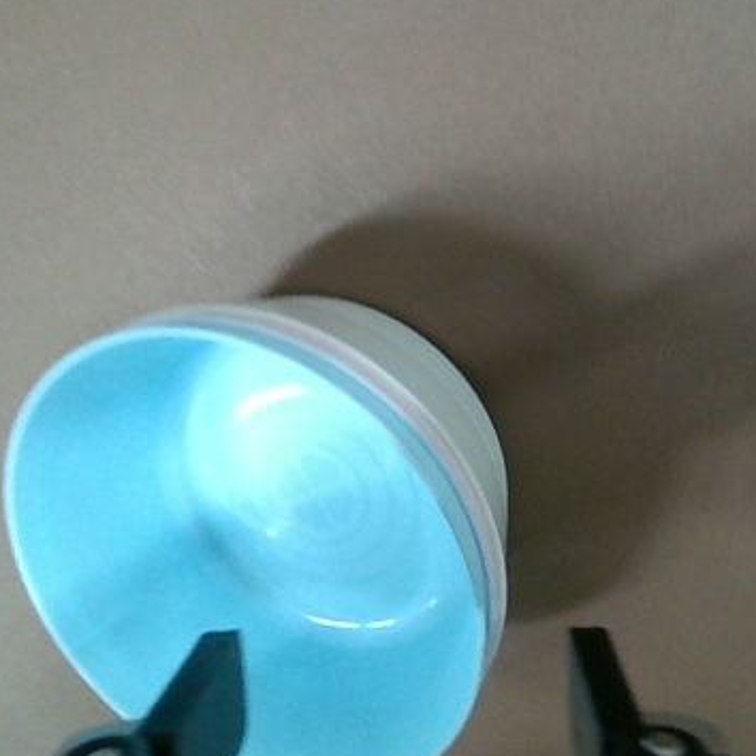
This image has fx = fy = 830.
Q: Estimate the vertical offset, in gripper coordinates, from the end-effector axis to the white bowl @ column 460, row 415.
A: up 4.5 cm
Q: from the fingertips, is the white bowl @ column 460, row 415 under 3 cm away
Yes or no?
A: no
